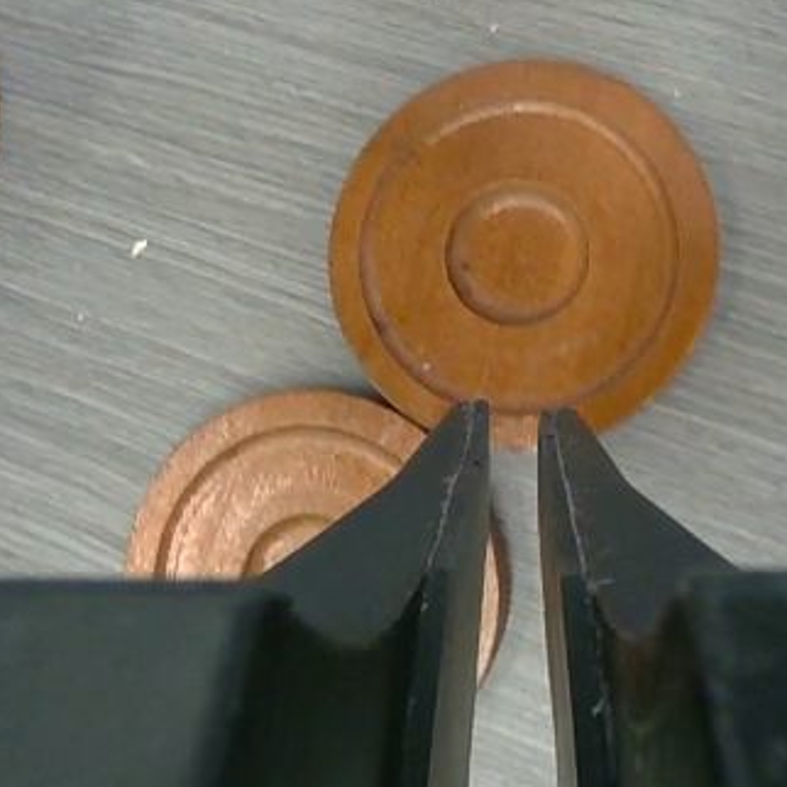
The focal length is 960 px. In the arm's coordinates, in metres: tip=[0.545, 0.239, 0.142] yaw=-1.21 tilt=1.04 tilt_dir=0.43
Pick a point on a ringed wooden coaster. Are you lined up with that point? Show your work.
Ringed wooden coaster: pixel (284, 463)
Spot straight below the gripper: (574, 444)
Offset right in the image ≈ -0.081 m
Offset up in the image ≈ -0.005 m
Image right, in the arm's axes = (cos(yaw), sin(yaw)) = (cos(-1.21), sin(-1.21)) = (0.353, -0.936)
Image up, in the arm's axes = (-sin(yaw), cos(yaw)) = (0.936, 0.353)
Move = offset right * image right + offset up * image up = -0.081 * (0.353, -0.936) + (-0.005) * (0.936, 0.353) = (-0.033, 0.074) m
New position = tip + move = (0.545, 0.239) + (-0.033, 0.074) = (0.512, 0.313) m
Length of the move = sqrt((-0.033)^2 + 0.074^2) = 0.081 m
Lined up (within 0.02 m)? 0.081 >= 0.02, so no
